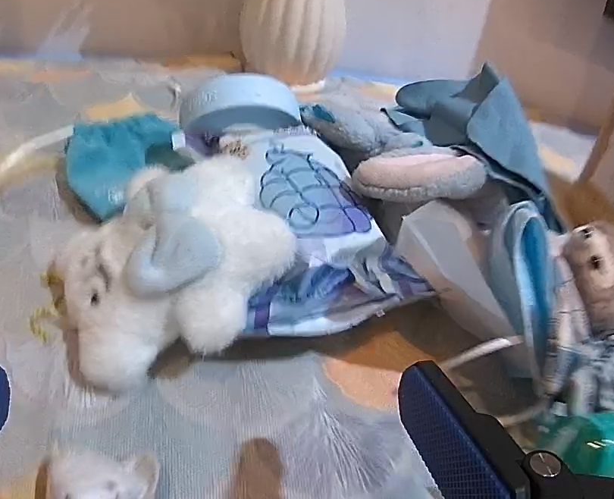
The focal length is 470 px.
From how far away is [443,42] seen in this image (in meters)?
0.443

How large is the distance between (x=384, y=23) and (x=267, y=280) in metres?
0.364

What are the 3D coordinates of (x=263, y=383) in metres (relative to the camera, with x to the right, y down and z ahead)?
(-0.015, 0.049, 0.167)

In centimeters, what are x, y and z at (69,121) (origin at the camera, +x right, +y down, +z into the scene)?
(-15.2, -8.4, 26.7)

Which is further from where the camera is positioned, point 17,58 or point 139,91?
point 17,58

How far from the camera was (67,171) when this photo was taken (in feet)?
0.682

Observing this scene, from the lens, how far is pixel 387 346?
0.193 meters

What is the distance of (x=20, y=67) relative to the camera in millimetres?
319

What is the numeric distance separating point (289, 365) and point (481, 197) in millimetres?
103

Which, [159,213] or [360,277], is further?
[360,277]

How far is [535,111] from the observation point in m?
0.507

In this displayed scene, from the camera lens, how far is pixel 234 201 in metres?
0.165

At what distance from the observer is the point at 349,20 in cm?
41.3

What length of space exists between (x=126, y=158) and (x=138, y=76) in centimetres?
12.2

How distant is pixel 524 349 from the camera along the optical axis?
0.157 m

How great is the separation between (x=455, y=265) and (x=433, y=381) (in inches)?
2.80

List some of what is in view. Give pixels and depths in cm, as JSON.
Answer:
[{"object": "grey plush", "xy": [411, 171], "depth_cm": 17.8}, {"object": "white plush animal", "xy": [176, 269], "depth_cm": 14.1}]

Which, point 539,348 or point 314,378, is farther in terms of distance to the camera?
point 314,378
